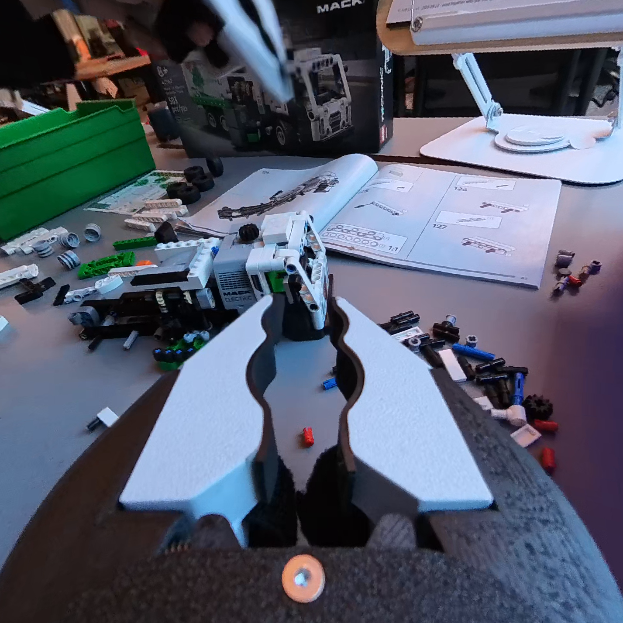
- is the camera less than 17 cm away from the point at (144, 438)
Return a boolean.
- true
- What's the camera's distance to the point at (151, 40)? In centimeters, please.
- 30.6 cm.
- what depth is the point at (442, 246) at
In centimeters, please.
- Roughly 30.5 cm from the viewpoint.
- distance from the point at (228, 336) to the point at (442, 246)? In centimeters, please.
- My estimate is 24.9 cm.
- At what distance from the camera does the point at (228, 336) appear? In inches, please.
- The depth is 4.2 in.
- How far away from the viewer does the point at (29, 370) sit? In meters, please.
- The camera is 0.277 m from the point at (29, 370).
